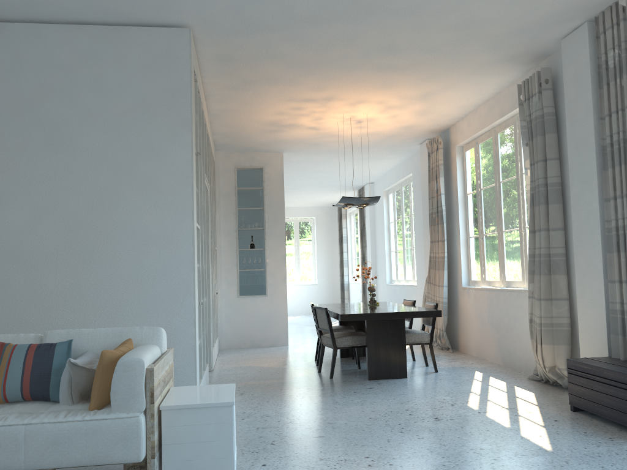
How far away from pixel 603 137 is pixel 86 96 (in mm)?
4214

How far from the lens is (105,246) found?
14.0 feet

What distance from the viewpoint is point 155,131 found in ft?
14.4

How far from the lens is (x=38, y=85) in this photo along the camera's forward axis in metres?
4.28

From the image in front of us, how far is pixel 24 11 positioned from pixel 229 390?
333cm

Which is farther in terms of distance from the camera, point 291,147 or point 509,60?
point 291,147

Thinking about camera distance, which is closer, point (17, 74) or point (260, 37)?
point (17, 74)

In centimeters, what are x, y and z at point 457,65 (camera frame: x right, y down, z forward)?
(147, -180, 554)

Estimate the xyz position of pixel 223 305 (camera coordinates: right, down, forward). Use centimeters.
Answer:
(-147, 104, 886)

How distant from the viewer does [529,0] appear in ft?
13.9

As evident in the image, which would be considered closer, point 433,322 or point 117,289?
point 117,289

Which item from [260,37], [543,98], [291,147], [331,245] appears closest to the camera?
[260,37]

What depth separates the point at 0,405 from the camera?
9.78 ft

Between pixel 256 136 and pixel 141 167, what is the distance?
3.90 metres

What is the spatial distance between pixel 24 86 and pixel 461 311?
19.5 feet

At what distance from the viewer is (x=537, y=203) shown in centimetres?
523

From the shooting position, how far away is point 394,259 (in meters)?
11.3

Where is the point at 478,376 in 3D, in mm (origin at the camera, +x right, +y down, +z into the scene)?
(1776, 1451, 5843)

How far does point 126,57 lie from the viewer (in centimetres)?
439

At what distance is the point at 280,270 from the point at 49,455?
6532mm

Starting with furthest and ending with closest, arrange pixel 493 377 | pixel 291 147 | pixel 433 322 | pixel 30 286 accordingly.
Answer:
pixel 291 147
pixel 433 322
pixel 493 377
pixel 30 286

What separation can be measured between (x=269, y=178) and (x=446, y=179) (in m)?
2.89

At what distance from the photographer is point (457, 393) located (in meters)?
5.07
